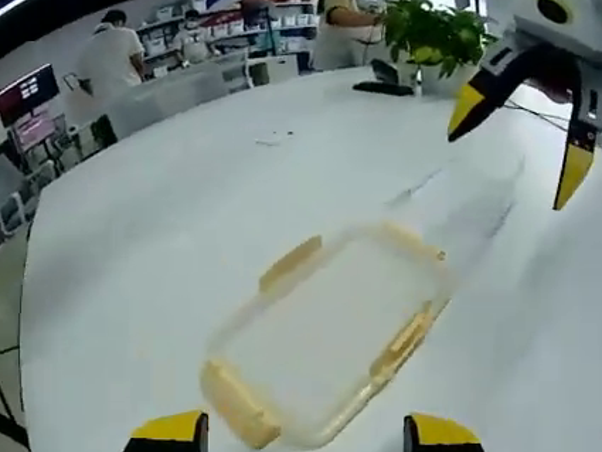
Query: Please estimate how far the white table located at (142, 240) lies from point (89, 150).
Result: 123.2 inches.
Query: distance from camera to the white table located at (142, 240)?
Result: 12.4 inches.
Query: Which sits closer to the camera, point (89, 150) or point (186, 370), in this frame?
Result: Point (186, 370).
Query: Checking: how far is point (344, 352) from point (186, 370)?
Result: 4.3 inches.
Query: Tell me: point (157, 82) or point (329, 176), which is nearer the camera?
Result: Point (329, 176).
